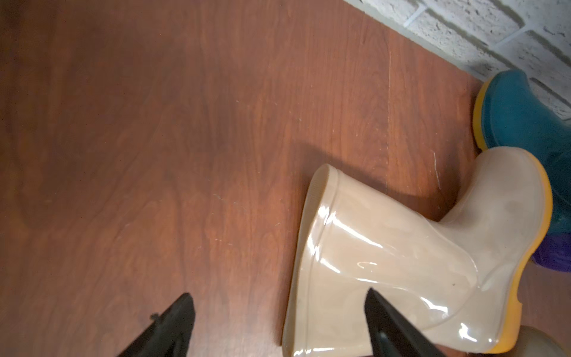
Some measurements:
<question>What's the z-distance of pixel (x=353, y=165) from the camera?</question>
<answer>It's roughly 244 mm from the lens.</answer>
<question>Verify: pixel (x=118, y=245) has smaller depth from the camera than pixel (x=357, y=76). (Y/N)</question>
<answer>Y</answer>
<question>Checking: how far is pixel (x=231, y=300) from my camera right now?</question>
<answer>Roughly 180 mm from the viewpoint.</answer>
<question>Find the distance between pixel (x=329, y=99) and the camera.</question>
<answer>243 mm from the camera.</answer>
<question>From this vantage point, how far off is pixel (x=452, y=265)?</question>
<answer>Roughly 205 mm from the viewpoint.</answer>
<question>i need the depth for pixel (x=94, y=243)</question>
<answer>I'd say 151 mm.</answer>
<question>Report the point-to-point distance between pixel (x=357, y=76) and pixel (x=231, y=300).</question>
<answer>That's roughly 284 mm.</answer>
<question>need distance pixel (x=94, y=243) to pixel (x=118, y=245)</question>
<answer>About 15 mm.</answer>
